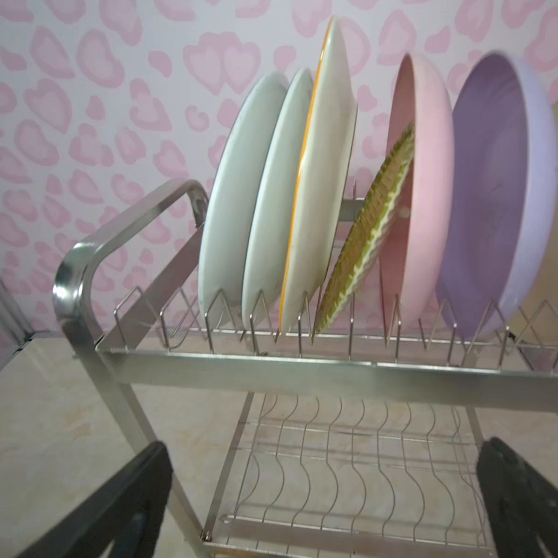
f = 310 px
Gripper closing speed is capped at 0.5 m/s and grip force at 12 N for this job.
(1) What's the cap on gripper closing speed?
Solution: The gripper closing speed is capped at 0.5 m/s.
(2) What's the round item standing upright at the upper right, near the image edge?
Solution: A purple plate or shallow bowl
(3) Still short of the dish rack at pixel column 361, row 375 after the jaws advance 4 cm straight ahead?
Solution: Yep.
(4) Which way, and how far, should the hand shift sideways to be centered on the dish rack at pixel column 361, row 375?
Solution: 2.4 cm to the right.
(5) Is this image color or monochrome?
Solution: Color
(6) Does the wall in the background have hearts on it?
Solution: Yes, the wall is covered in pink hearts.
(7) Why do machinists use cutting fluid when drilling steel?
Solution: It cools and lubricates the cut, so the drill bit lasts longer.
